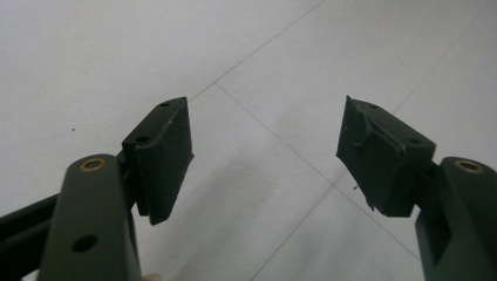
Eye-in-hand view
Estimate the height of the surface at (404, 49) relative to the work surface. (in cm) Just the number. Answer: 0.0
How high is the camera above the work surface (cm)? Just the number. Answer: 12.8
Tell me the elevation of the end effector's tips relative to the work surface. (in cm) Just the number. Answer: 3.3
